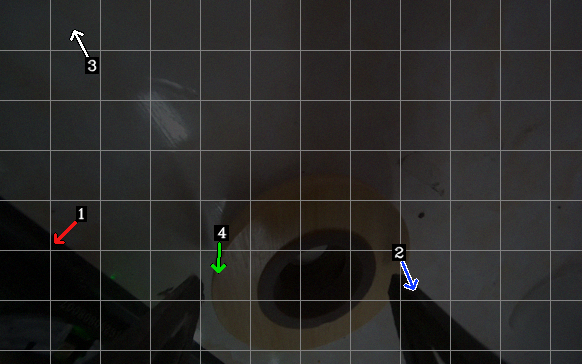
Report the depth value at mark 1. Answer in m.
0.093
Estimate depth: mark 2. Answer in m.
0.082
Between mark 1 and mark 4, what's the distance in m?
0.078
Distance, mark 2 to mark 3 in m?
0.152
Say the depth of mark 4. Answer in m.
0.086
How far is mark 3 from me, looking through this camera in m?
0.069
